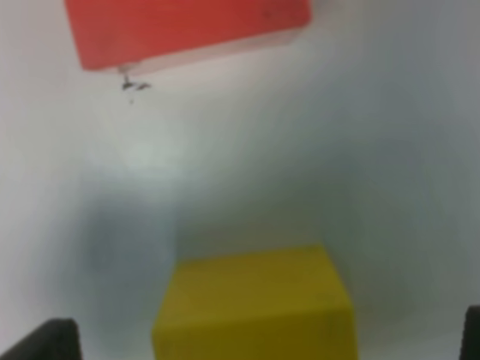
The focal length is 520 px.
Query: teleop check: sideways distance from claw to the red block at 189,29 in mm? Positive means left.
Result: 13
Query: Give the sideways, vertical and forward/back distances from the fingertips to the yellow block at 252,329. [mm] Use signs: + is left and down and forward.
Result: (2, -12, -14)
